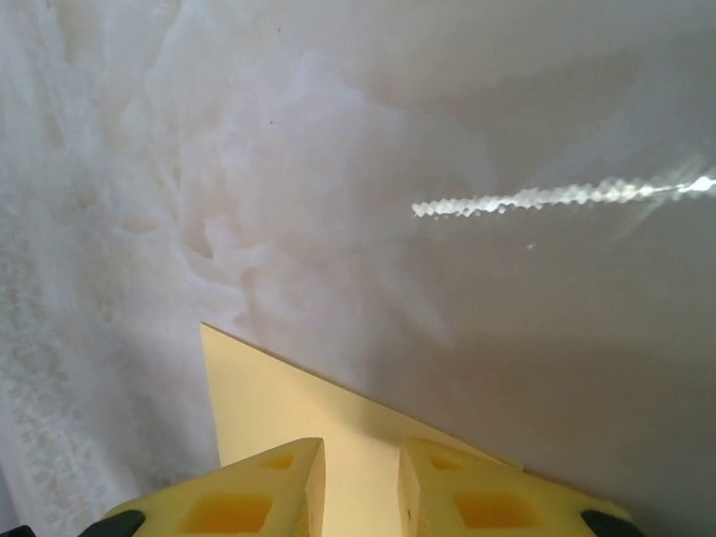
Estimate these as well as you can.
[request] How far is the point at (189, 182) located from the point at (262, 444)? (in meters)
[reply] 0.070 meters
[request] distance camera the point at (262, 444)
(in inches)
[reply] 5.0 inches
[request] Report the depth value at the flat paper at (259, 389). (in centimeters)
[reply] 12.0 centimeters
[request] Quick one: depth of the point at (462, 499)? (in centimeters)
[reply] 6.9 centimeters
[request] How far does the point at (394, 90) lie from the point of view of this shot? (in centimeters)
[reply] 7.3 centimeters
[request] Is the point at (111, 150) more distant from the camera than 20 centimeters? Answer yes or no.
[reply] no
